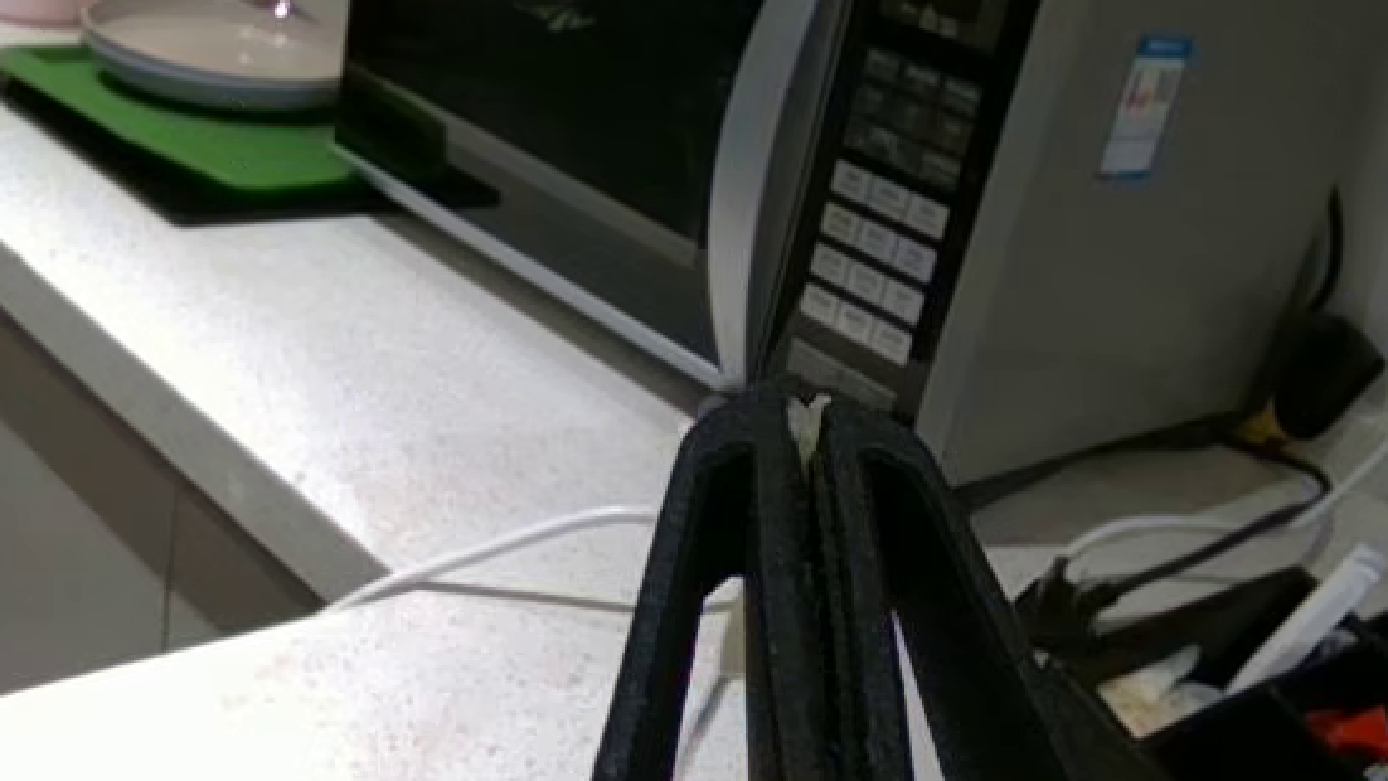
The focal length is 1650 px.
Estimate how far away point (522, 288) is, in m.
0.96
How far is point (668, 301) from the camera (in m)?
0.82
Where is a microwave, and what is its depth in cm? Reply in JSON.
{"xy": [887, 104], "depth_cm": 70.8}
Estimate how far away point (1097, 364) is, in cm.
81.3
